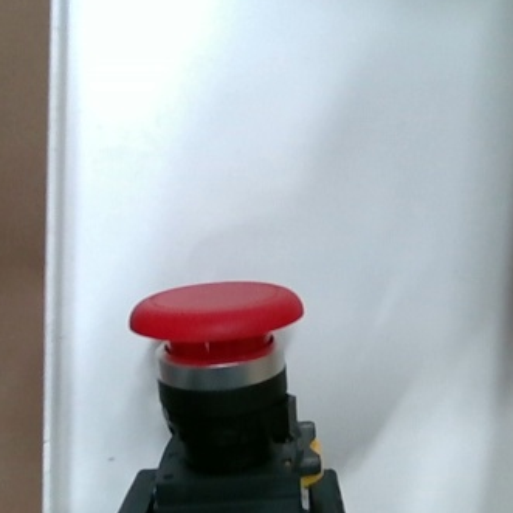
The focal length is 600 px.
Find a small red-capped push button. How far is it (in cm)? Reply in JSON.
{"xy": [208, 323], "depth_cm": 12.7}
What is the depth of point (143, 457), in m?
0.172
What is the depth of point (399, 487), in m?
0.199
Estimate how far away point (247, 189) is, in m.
0.168
